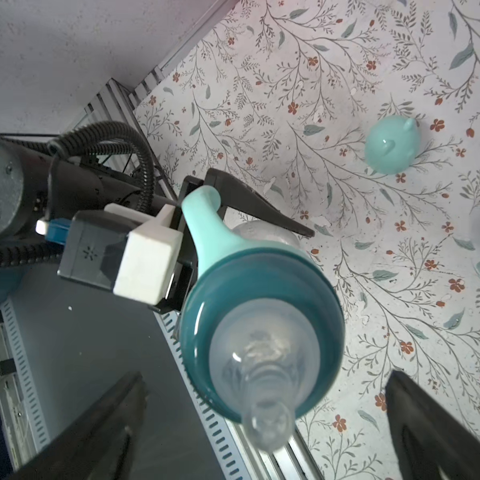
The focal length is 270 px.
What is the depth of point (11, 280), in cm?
56.5
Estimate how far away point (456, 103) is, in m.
0.358
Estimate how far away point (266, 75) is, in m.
0.456
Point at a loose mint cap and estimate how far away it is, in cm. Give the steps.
Location: (393, 143)
Edges: (365, 141), (419, 148)
Size in pixels = √((419 - 365)² + (148 - 141)²) = 54 px
True size ≈ 6.6 cm
Distance from the camera = focal length × true size / size in pixels = 270 × 6.6 / 54 = 33.0 cm
